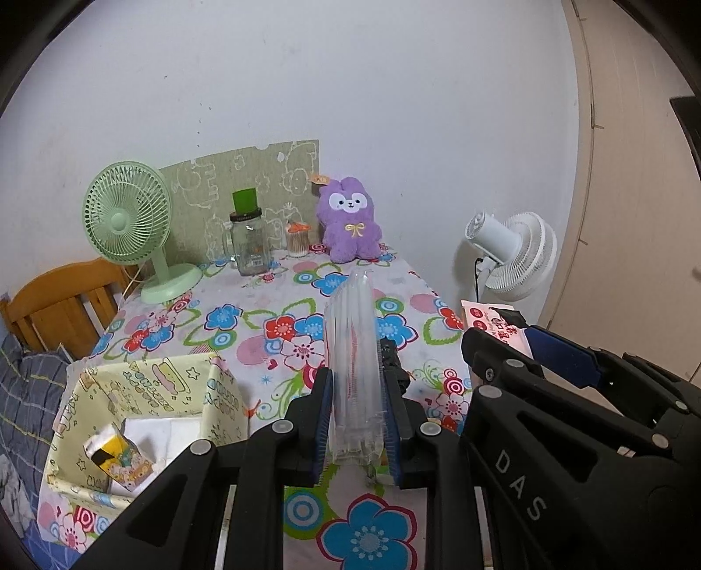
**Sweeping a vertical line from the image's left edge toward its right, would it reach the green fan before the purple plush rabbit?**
Yes

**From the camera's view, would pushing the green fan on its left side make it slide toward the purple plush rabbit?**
Yes

